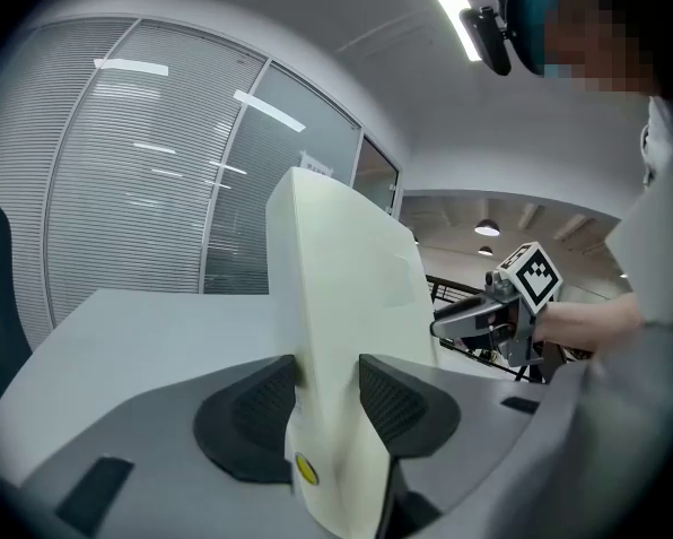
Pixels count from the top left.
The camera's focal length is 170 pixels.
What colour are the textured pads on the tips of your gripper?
The textured pads are black.
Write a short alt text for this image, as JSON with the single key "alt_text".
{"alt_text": "Wide-angle view of a gripper holding a pale upright object in an office, with a person's arm and a second gripper at the right."}
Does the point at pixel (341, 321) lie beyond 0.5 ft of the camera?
Nope.
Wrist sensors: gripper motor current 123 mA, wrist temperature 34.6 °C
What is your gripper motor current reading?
My gripper motor current reads 123 mA.
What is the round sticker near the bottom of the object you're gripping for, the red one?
It's yellow, not red; its purpose isn't clear.
